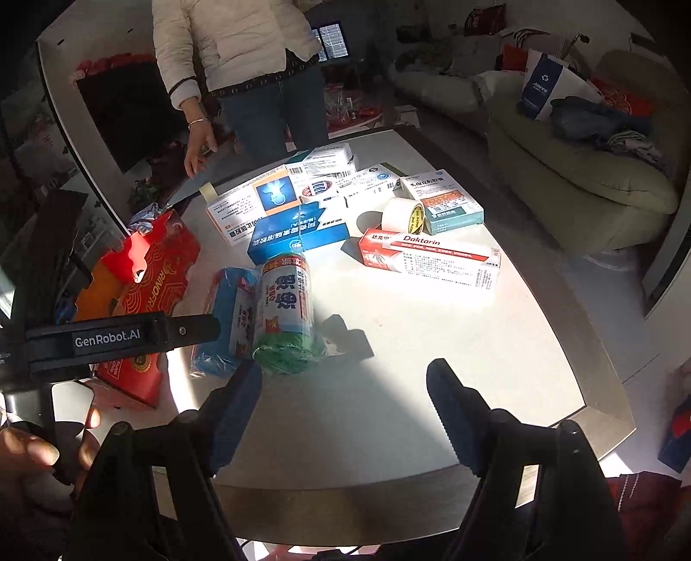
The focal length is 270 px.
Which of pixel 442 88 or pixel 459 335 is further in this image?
pixel 442 88

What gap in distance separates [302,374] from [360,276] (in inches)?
4.65

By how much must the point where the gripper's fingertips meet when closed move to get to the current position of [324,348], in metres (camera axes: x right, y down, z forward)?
(-0.019, 0.014, 0.106)

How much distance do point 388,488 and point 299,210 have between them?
1.055 feet

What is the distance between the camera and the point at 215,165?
238.2 cm

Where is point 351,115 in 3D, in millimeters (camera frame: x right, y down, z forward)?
(42, -1053, 1334)

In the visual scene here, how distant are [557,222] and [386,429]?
101.5 cm

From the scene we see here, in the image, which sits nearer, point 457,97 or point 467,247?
point 467,247

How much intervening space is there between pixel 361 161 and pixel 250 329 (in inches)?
15.20

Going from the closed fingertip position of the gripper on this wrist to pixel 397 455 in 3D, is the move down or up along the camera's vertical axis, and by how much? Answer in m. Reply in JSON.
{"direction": "down", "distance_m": 0.079}

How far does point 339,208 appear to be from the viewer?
1.044 feet

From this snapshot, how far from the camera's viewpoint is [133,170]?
4.889ft

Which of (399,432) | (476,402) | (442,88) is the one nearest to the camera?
(476,402)

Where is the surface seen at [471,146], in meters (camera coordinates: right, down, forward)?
(0.919, -1.051, 1.551)

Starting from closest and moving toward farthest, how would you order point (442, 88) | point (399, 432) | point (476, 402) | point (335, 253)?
point (476, 402) < point (399, 432) < point (335, 253) < point (442, 88)

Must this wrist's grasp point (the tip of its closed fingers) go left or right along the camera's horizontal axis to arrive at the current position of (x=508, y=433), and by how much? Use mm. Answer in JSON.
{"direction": "right", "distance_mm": 47}

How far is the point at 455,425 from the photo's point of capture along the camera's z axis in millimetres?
76

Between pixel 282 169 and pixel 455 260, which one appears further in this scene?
pixel 282 169

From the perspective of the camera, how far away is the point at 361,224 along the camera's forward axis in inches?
13.24

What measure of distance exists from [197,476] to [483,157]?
1914mm

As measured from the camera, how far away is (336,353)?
22.9 cm

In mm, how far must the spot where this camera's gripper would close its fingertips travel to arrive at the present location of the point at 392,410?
83

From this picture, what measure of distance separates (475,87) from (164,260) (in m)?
1.872

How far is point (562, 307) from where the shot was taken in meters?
0.187

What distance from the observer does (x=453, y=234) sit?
0.283 meters

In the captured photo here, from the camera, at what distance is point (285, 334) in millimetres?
193

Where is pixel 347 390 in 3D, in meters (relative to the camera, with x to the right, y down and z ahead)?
(0.003, 0.079, 0.204)
